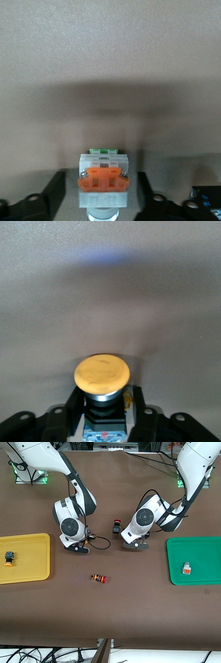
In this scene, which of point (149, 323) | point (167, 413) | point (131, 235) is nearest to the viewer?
point (131, 235)

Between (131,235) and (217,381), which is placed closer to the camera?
(131,235)

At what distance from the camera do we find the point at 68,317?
129 millimetres

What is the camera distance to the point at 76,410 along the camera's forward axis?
13.2cm

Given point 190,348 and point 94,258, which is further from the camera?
point 190,348

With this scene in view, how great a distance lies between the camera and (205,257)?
110 mm

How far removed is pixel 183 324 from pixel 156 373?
0.156ft

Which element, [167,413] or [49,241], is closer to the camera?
[49,241]

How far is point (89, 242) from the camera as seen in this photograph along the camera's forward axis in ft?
0.35

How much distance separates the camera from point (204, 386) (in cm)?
15.2

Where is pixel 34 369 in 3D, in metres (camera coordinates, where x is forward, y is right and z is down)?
(0.147, -0.061, 0.031)

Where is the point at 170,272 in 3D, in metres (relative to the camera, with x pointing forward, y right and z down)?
(0.114, 0.039, -0.039)

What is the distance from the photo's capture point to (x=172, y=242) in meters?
0.11

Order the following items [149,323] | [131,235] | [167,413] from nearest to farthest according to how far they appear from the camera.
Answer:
[131,235] < [149,323] < [167,413]

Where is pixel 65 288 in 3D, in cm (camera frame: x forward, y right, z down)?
(12.0, -3.0, -2.9)

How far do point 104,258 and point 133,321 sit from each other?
0.05m

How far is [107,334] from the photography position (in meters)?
0.13

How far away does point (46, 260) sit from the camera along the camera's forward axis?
0.11 meters

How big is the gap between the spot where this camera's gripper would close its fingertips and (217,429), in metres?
0.12

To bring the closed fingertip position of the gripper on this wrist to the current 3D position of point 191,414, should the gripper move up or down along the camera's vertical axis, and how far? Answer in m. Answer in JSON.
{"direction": "down", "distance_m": 0.020}

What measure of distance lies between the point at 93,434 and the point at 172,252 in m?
0.14

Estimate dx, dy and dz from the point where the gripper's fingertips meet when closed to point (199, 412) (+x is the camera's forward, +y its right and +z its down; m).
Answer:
(0.000, 0.086, 0.017)

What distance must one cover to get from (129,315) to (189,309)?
4.3 cm

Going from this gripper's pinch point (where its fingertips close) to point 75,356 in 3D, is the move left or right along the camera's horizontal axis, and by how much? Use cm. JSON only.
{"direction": "left", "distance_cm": 2.7}

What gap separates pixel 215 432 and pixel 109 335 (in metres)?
0.15

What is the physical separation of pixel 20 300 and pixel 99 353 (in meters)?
0.07

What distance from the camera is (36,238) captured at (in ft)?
0.36
